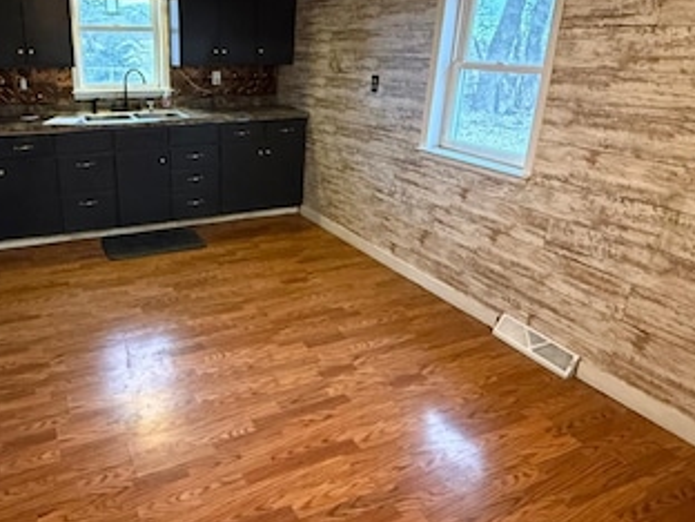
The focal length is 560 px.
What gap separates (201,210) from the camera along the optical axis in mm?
4409

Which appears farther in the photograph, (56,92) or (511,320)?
(56,92)

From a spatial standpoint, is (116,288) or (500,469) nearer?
(500,469)

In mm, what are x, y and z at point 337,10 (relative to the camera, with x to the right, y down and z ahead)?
(-112, -1868, 4079)

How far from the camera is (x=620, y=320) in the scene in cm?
271

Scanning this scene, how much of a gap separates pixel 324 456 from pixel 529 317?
1.42 m

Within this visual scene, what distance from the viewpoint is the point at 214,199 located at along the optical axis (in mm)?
4437

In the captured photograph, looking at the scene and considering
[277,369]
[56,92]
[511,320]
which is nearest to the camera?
[277,369]

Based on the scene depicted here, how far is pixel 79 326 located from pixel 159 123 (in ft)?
5.86

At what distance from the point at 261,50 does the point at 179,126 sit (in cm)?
103

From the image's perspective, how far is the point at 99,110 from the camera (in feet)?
13.7

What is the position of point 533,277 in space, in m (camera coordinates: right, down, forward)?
(0.88, 0.07, 3.04)

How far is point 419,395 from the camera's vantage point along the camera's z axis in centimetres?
264

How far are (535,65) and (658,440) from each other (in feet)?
5.72

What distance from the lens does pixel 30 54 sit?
11.9ft

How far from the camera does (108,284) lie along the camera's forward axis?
3.33 m

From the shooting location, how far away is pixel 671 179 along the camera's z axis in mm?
2418

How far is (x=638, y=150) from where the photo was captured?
250 centimetres

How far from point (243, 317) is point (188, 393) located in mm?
734

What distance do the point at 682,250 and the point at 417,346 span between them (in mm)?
1206

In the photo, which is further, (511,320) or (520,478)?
(511,320)

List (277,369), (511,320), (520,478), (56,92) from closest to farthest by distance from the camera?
(520,478) < (277,369) < (511,320) < (56,92)

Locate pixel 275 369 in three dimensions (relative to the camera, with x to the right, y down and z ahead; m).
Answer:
(-0.37, 0.50, 2.68)
